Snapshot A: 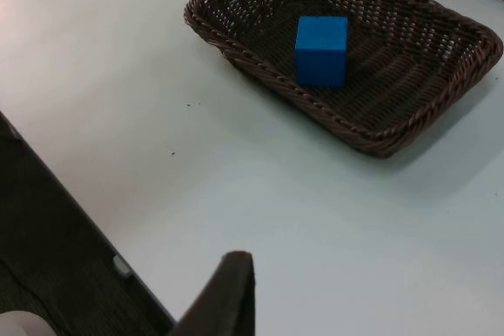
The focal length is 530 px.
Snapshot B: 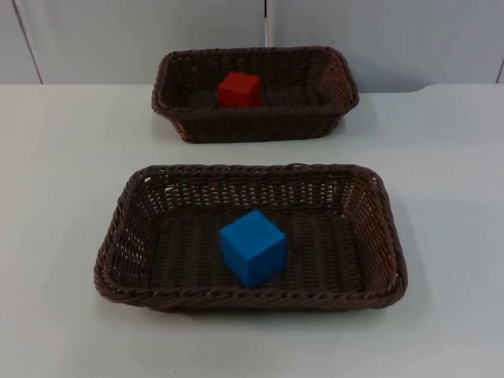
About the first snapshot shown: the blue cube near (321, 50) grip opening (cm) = 5.0
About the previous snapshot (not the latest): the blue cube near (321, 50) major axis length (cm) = 7.1
